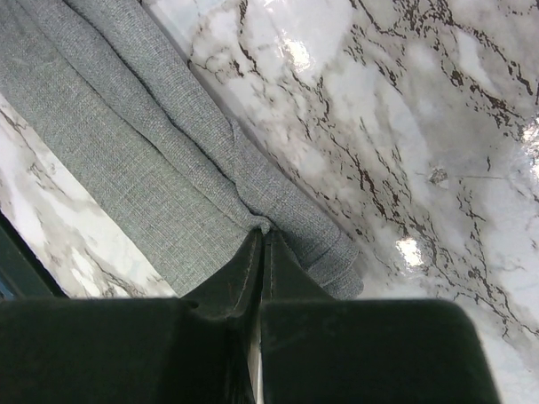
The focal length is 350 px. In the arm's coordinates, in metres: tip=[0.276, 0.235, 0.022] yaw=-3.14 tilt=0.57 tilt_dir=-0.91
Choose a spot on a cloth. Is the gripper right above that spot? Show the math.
Cloth: at (85, 66)
Going straight down, the gripper lands at: (276, 226)
Error right in the picture ≈ -0.084 m
Error up in the picture ≈ 0.069 m
Picture right, in the arm's axes = (cos(yaw), sin(yaw)) = (cos(-3.14), sin(-3.14)) = (-1.000, -0.002)
Picture up, in the arm's axes = (-sin(yaw), cos(yaw)) = (0.002, -1.000)
Move = error right × picture right + error up × picture up = -0.084 × (-1.000, -0.002) + 0.069 × (0.002, -1.000) = (0.084, -0.069) m
New position = tip + move = (0.276, 0.235) + (0.084, -0.069) = (0.360, 0.166) m
Length of the move = √(0.084² + (-0.069)²) = 0.109 m
Lined up (within 0.02 m)? 0.109 ≥ 0.02, so no
